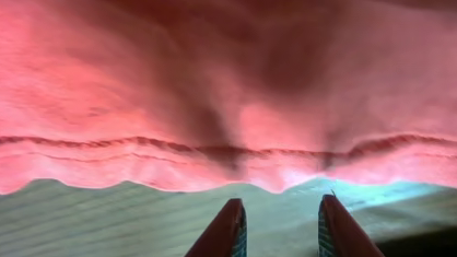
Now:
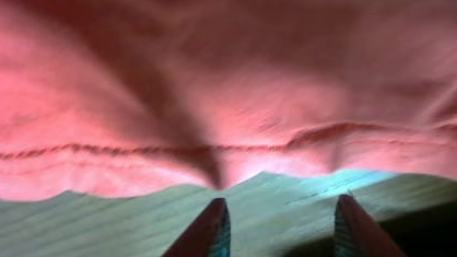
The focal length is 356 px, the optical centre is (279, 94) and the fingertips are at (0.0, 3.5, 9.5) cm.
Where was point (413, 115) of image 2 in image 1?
out of view
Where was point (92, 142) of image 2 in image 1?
[159, 137]
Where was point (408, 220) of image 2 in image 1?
[451, 234]
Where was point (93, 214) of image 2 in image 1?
[142, 205]
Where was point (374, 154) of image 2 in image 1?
[432, 168]
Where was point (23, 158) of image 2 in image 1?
[92, 147]
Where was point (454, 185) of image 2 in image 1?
out of view
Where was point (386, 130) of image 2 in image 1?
[449, 145]
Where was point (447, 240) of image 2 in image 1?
out of view
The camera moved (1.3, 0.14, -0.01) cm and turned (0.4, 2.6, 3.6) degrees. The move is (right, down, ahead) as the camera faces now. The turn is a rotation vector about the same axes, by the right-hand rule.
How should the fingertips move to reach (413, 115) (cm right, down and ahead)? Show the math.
Match in image 1: out of view, so can't triangulate
Estimated depth ≈ 7.7 cm
Right of the camera = (x - centre x) × depth / focal length = (413 - 279) × 7.7 / 356 = 2.9 cm
Down from the camera = (y - centre y) × depth / focal length = (115 - 94) × 7.7 / 356 = 0.5 cm
From the fingertips = (right, down, depth) - fingertips = (2.9, 0.5, 7.7) - (0.0, 3.5, 9.5) = (2.9, -3.0, -1.8) cm
Would closing now pinch that exact spot? no
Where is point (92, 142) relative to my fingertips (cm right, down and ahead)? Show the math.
Match in image 1: (159, 137)
Lens distortion: small
Corrected for the turn = (159, 137) rotated by (-0.4, -2.6, -3.6) degrees = (144, 148)
Shift in x = 144 - 92 = 52 px
Pixels from centre = 144 - 279 = -135 px
Depth = (focal length × move right - pixels from centre × move ahead) / shift = (356 × 1.3 - (-135) × (-0.01)) / 52 = (462.8 - 1.35) / 52 = 461.45 / 52 = 8.9 cm
Right of the camera = (x - centre x) × depth / focal length = (92 - 279) × 8.9 / 356 = -4.7 cm
Down from the camera = (y - centre y) × depth / focal length = (142 - 94) × 8.9 / 356 = 1.2 cm
From the fingertips = (right, down, depth) - fingertips = (-4.7, 1.2, 8.9) - (0.0, 3.5, 9.5) = (-4.7, -2.3, -0.6) cm
Would closing now pinch that exact spot? no
